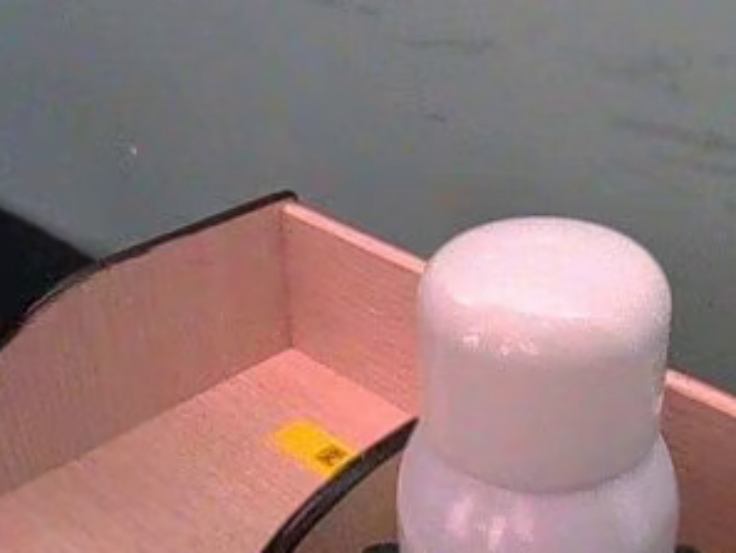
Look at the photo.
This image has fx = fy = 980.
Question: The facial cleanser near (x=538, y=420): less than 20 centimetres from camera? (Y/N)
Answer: Y

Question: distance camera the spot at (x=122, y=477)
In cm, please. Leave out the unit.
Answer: 28.7

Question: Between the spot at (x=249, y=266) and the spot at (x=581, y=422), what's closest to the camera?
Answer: spot at (x=581, y=422)

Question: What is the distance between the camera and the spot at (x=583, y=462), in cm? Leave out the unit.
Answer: 11.5

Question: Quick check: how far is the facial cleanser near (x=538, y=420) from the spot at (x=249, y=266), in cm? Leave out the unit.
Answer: 21.4

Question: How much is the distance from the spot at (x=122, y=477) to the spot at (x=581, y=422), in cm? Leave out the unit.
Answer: 20.2

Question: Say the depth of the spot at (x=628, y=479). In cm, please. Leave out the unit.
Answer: 12.0

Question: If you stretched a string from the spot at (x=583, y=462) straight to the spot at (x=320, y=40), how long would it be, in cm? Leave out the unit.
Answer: 30.1

